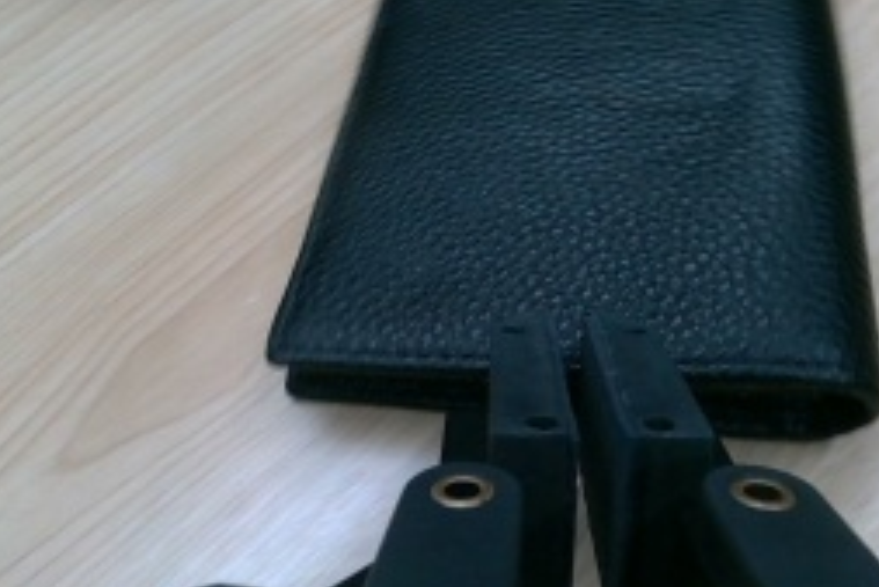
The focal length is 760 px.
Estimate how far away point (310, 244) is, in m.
0.130
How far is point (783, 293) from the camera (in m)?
0.102
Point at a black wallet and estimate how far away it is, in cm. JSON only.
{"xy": [592, 161], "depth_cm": 13.1}
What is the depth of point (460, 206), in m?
0.128
